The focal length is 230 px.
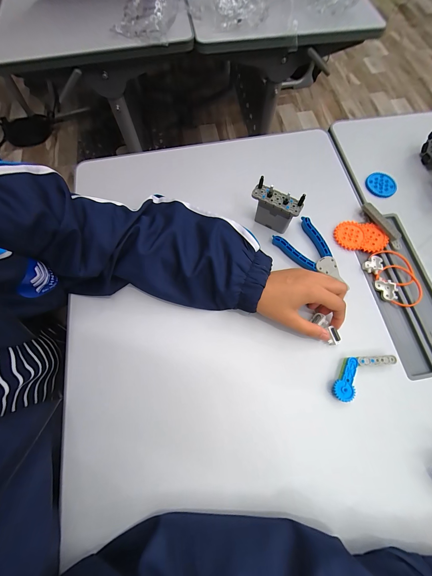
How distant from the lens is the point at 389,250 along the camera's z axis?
35.4cm

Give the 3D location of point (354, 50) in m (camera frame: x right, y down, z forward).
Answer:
(0.861, -1.475, 1.405)

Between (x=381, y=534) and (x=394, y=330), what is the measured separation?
0.234 metres

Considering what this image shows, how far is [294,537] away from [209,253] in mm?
310

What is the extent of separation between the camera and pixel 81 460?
267 millimetres

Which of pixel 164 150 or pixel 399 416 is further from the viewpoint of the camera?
pixel 164 150

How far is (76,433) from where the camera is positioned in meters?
0.276

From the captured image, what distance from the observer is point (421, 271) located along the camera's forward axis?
346mm

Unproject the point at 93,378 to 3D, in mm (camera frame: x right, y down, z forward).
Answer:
(-160, 118, 296)

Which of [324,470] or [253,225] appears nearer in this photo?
[324,470]

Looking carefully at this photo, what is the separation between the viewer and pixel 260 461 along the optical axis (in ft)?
0.894

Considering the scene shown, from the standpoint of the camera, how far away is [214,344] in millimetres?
311

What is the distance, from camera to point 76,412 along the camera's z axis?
28.2 centimetres

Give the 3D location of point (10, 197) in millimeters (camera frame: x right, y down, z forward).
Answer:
(-207, -91, 227)

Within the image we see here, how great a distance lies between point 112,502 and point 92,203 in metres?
0.365

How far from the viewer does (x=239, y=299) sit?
292mm

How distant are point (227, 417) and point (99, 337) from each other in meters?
0.203

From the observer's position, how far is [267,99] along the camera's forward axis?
70.7 centimetres

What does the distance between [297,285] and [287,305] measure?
1.12 inches

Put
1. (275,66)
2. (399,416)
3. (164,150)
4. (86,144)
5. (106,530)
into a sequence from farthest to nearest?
(86,144)
(275,66)
(164,150)
(399,416)
(106,530)

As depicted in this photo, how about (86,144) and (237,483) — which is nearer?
(237,483)

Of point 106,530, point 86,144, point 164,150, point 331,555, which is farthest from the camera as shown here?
point 86,144

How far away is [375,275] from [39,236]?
44.6 cm
